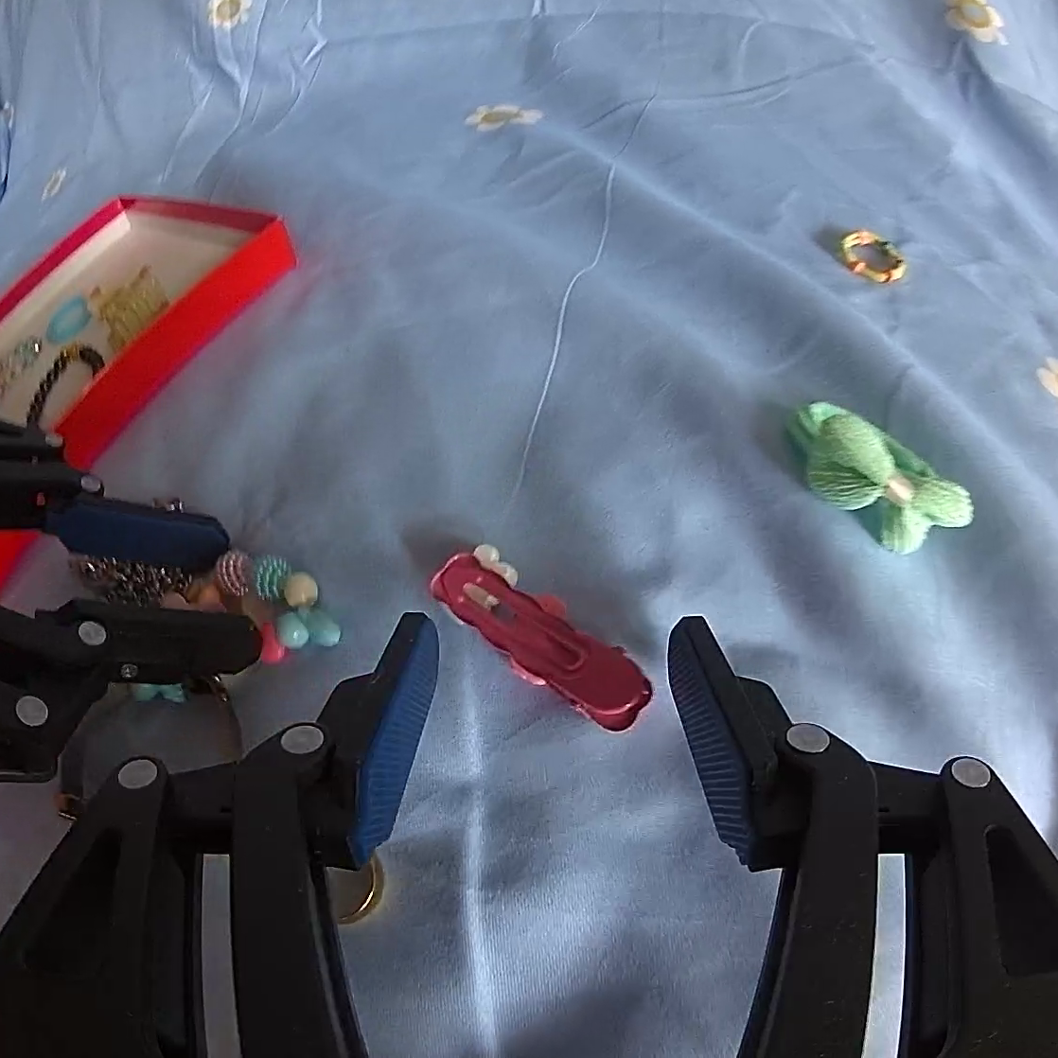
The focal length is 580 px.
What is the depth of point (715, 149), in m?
0.257
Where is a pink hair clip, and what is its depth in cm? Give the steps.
Pixel: (537, 643)
Opposite edges: (515, 673), (565, 609)
Apparent size = sqrt((565 - 515)^2 + (673 - 609)^2) = 81 px
Actual size ≈ 1.9 cm
Depth = focal length * actual size / apparent size = 580 * 1.9 / 81 = 13.6 cm
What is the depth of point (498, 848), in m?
0.105
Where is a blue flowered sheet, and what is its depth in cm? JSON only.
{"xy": [631, 113], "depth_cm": 28.1}
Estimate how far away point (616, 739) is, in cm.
11.9
